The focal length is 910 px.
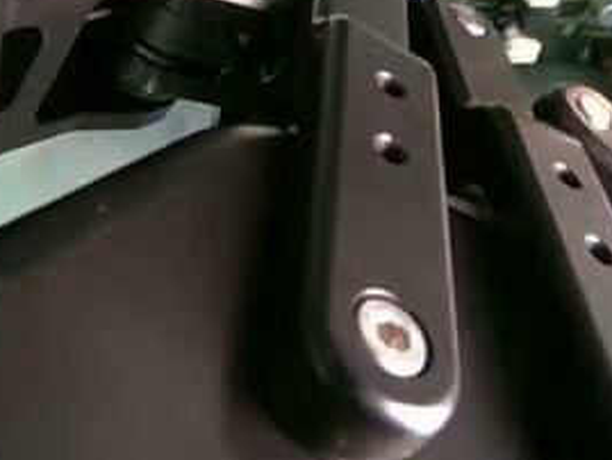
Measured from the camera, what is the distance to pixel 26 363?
6.3cm

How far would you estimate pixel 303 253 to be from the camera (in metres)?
0.076

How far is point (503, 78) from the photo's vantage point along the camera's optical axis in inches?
4.87

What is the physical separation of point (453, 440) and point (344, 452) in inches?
0.49

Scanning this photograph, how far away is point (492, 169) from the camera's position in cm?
10.7

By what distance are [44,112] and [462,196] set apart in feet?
0.170

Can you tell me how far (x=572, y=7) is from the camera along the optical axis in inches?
10.60

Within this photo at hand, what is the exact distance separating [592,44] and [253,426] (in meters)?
0.242

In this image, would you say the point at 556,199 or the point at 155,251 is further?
the point at 556,199

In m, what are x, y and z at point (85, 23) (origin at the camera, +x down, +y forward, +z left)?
(-0.026, 0.111, 0.028)

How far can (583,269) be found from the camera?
0.091 metres

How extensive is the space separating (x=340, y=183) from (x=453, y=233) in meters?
0.023

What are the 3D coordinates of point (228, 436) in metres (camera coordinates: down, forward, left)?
(0.015, 0.067, 0.006)

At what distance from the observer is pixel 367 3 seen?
0.116 m

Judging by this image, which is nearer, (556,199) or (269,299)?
(269,299)

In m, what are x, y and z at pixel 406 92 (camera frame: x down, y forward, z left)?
(-0.015, 0.100, -0.011)

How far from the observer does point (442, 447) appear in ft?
0.249

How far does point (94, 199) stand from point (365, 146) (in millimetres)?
27

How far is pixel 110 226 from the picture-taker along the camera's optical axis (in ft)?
0.246

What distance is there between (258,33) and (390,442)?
0.207 feet
